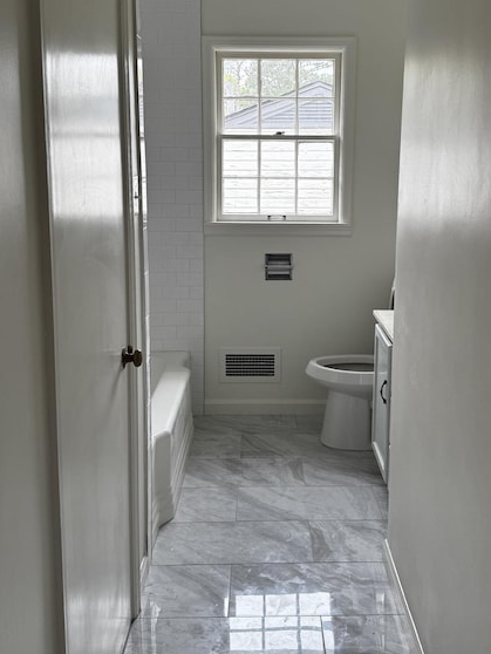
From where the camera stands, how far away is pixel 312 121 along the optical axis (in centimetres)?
456

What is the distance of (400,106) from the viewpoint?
14.7ft

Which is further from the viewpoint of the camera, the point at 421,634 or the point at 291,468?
the point at 291,468

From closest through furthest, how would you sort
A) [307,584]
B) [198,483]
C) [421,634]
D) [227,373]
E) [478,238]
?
[478,238]
[421,634]
[307,584]
[198,483]
[227,373]

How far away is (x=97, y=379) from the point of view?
6.88 feet

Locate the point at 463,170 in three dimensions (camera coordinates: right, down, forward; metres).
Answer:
(0.55, -0.39, 1.86)

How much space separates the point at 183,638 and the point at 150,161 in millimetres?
2822

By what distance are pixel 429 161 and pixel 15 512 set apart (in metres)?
1.56

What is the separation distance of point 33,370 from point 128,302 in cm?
102

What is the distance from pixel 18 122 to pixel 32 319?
0.38 meters

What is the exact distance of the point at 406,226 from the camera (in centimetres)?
269

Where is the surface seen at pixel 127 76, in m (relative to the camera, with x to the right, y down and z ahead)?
(-0.39, -0.83, 2.46)

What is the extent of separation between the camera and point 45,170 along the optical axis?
1520 mm

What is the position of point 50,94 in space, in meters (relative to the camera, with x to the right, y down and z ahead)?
(-0.41, -0.48, 1.56)

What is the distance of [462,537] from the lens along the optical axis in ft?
6.24

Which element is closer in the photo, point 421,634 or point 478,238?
point 478,238

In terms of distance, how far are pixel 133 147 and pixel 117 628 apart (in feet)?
5.13

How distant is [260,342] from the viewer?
4818 millimetres

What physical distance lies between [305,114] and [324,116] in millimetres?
116

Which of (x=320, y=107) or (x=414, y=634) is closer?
(x=414, y=634)

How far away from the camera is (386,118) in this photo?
14.7 feet

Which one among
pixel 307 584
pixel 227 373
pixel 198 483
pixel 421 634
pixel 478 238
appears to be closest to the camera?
pixel 478 238

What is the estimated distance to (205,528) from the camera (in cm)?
347
